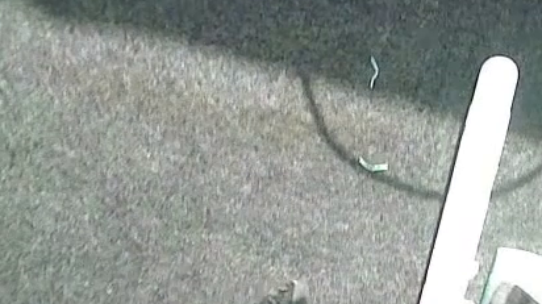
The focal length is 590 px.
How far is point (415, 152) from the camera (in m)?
0.19
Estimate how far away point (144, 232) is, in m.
0.18
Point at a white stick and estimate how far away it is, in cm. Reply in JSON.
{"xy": [465, 219], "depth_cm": 18.8}
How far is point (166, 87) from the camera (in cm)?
18.3
